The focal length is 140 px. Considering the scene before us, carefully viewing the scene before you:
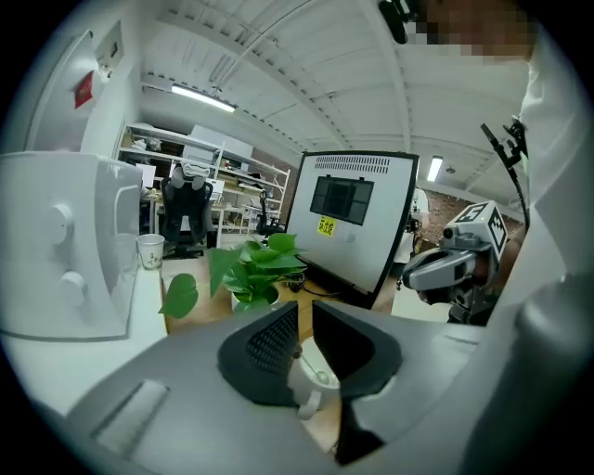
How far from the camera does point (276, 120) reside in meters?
2.642

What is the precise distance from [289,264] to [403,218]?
31.6cm

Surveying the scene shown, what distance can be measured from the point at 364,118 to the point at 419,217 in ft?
8.400

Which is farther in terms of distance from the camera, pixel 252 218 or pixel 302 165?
pixel 252 218

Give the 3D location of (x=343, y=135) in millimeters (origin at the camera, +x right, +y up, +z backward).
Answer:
(1016, 2321, -2741)

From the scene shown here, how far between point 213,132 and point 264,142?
56.32 inches

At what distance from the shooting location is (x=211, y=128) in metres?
2.674

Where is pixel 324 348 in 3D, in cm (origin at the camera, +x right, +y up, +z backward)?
(1.8, -8.1, -8.5)

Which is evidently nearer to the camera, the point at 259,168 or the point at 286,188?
the point at 259,168

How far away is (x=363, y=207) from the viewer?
1.262 feet

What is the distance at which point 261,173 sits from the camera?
3.635 meters

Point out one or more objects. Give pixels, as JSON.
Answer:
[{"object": "cup", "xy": [314, 378]}]

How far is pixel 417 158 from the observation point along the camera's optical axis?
279mm

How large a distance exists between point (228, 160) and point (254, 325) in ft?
12.013

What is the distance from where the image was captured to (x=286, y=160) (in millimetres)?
4056

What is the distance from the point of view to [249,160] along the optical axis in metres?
2.900

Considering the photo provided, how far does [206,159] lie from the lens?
9.816ft
